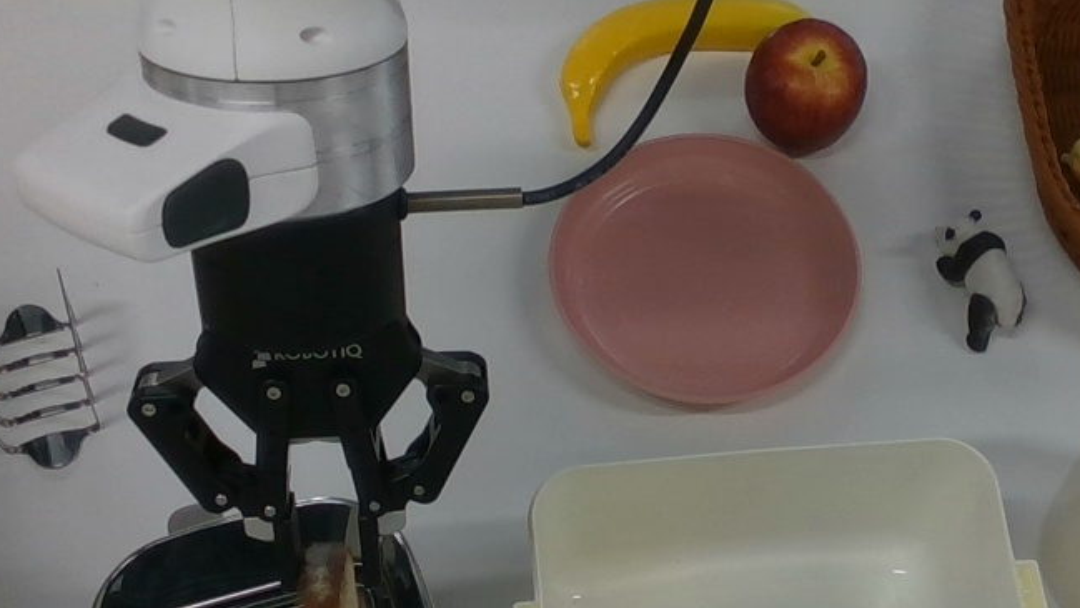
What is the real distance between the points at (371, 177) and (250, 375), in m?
0.103
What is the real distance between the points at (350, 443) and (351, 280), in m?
0.078
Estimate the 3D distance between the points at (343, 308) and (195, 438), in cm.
9.5
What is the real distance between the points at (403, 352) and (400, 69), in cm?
11.1
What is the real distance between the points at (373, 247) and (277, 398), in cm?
7.5
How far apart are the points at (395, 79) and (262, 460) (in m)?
0.162
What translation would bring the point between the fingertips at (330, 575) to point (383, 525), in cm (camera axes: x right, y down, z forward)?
2.5, -2.2, -2.0
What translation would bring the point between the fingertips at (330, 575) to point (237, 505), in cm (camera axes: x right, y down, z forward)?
-3.1, -3.1, -3.2
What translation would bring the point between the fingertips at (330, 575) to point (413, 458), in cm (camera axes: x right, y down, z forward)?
3.8, -4.9, -2.3
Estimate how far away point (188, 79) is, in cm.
46.4
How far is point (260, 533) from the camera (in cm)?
59.8
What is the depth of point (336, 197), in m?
0.487
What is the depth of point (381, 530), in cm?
60.3
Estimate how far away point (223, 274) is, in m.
0.508
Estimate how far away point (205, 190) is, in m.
0.455
